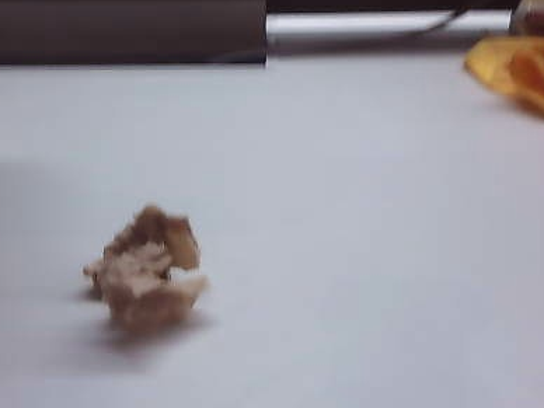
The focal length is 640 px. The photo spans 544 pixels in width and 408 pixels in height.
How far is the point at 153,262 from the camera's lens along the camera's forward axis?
13.80 inches

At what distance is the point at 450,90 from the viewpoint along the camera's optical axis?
24.46 inches

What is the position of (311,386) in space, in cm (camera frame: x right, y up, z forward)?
(1.9, -8.5, 30.3)

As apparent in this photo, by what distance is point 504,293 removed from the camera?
14.19 inches

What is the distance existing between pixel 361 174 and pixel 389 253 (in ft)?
0.333

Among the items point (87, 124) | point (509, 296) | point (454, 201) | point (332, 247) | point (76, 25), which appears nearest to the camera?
point (509, 296)

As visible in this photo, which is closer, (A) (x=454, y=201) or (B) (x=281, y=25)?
(A) (x=454, y=201)

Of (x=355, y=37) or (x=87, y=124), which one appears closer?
(x=87, y=124)

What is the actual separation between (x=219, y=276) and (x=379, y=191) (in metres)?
0.145

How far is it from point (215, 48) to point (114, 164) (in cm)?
30.4

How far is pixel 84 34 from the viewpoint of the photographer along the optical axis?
0.764 m

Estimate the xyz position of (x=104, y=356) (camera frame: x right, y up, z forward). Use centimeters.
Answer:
(-8.4, -7.6, 32.0)

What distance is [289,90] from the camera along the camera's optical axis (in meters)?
0.630

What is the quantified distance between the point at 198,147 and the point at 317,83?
7.12 inches

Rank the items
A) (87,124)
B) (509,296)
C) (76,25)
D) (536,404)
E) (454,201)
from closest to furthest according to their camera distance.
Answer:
1. (536,404)
2. (509,296)
3. (454,201)
4. (87,124)
5. (76,25)

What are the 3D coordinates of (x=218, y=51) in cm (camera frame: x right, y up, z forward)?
(-6.3, 18.0, 74.1)

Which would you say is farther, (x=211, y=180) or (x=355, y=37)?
(x=355, y=37)

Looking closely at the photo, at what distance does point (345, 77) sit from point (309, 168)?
0.666 ft

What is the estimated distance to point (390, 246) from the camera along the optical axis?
400mm

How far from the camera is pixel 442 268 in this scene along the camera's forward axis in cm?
38.0

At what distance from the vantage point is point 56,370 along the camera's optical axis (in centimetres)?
31.2

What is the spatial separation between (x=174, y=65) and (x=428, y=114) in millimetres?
285

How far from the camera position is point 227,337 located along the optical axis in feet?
1.087
